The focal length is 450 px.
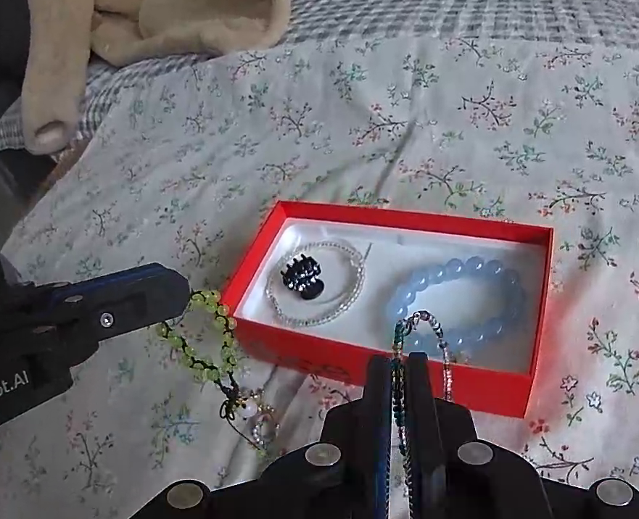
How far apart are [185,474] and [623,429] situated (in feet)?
0.864

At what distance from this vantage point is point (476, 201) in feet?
1.033

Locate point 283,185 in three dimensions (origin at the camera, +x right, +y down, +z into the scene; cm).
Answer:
(-3.4, -6.8, 41.0)

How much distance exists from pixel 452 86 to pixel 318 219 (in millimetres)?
229

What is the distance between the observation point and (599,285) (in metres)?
0.240

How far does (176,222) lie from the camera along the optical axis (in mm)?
420

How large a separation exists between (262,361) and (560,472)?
0.646 ft

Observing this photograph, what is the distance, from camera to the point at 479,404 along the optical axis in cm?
21.6

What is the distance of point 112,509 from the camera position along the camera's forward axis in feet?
0.819

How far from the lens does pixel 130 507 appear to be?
0.249m

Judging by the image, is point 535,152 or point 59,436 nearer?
point 59,436

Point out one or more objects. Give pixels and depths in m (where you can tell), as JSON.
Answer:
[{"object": "clear bead bracelet", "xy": [354, 283]}, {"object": "blue bead bracelet", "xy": [459, 305]}, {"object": "red jewelry box", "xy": [494, 391], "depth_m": 0.197}, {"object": "green bead bracelet", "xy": [205, 338]}, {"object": "black hair clip", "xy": [301, 277], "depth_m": 0.265}]

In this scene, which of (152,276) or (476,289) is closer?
(152,276)

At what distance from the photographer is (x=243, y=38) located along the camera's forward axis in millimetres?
538

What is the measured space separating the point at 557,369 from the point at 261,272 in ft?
0.615

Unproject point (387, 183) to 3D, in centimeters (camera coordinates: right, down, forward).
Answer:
(5.5, -6.2, 35.8)

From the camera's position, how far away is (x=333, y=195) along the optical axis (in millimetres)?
367

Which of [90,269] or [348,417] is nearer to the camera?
[348,417]
